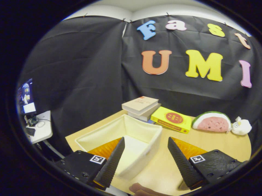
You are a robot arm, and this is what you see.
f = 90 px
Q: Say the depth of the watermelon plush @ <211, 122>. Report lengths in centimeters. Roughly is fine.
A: roughly 35 cm
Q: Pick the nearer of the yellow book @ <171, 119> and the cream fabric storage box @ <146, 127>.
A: the cream fabric storage box
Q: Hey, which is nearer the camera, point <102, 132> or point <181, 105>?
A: point <102, 132>
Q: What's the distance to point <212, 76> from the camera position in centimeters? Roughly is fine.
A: roughly 50 cm
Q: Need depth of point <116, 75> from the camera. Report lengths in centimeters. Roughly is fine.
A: roughly 109 cm
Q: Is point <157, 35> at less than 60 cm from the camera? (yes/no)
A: no
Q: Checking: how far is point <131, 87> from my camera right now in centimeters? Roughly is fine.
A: roughly 108 cm
